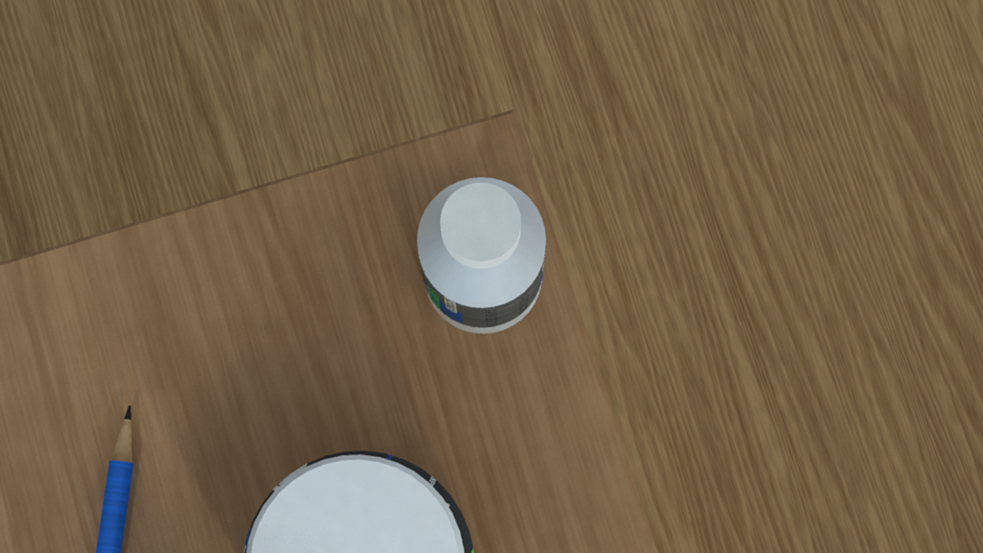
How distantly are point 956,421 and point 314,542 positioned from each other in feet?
3.399

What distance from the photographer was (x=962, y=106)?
168.6cm

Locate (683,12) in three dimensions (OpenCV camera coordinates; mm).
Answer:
(169, -231, 1704)

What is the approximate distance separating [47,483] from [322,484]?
0.510ft

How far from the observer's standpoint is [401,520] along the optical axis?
0.703 meters

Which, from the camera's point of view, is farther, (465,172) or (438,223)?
(465,172)

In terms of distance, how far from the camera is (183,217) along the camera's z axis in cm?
82.4

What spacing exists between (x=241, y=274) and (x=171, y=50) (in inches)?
36.17

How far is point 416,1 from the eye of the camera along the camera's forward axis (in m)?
1.707

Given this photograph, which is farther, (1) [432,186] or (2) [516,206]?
(1) [432,186]

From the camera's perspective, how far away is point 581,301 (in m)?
1.654

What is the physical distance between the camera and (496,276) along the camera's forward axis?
2.411 ft

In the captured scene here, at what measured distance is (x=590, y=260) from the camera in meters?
1.661

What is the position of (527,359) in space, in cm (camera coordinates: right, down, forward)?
(1.5, 3.4, 81.1)

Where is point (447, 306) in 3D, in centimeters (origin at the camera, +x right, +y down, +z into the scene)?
(-1.8, 1.2, 77.4)

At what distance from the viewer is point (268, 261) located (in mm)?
820

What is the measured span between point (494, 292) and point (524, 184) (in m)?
0.097

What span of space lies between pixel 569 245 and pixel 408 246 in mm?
849

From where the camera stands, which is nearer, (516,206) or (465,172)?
(516,206)

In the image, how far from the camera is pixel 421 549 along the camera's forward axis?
27.60 inches

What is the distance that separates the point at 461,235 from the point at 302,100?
0.993 meters
